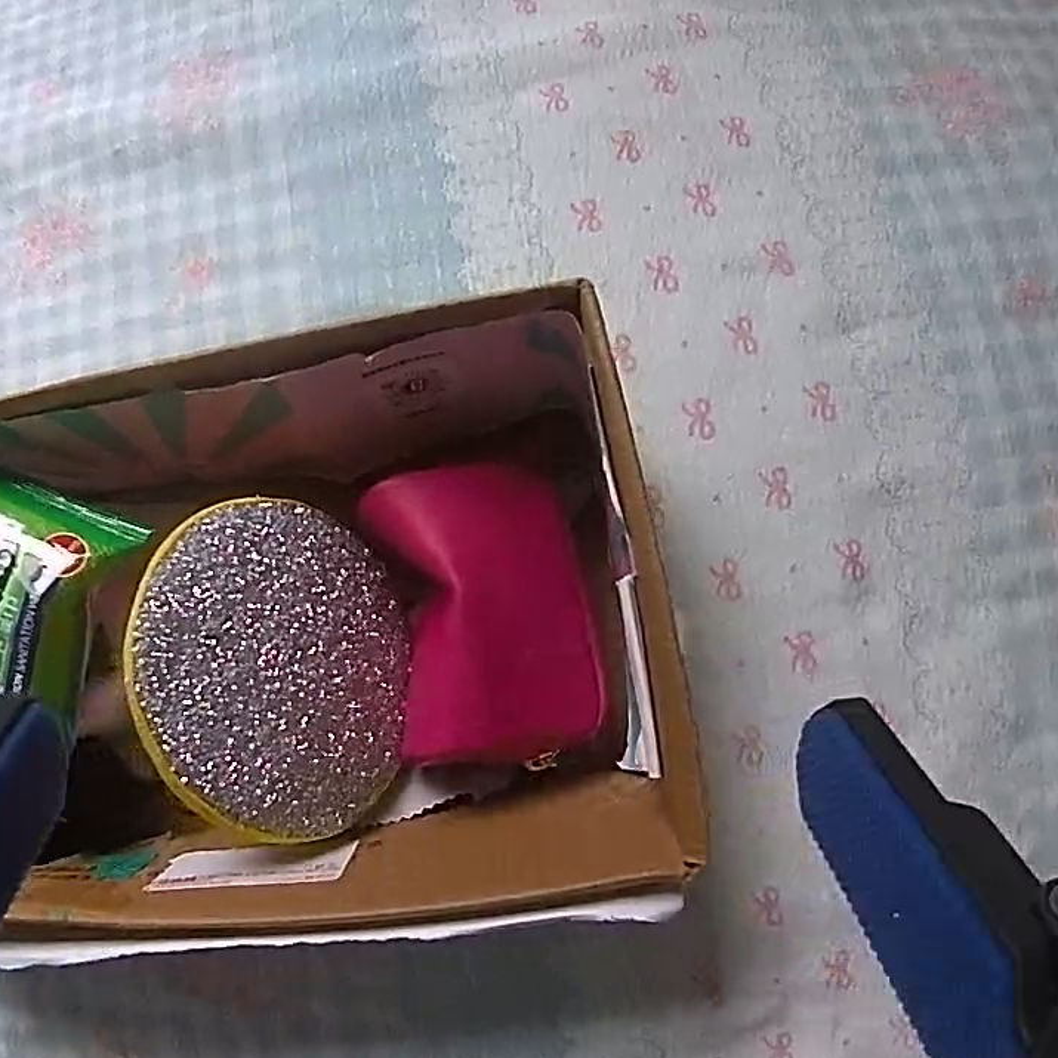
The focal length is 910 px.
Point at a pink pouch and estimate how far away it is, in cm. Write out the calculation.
Pixel: (508, 669)
Endpoints: (450, 465), (514, 762)
Span in the image = √((514 - 450)² + (762 - 465)²) = 304 px
Actual span ≈ 9.7 cm
Distance = focal length × actual span / span in the image = 910 × 9.7 / 304 = 29.0 cm
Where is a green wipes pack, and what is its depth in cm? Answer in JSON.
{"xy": [22, 563], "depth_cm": 28.2}
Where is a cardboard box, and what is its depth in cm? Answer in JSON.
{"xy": [344, 401], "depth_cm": 29.2}
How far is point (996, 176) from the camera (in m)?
0.322
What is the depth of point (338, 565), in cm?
29.0
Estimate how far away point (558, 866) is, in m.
0.226
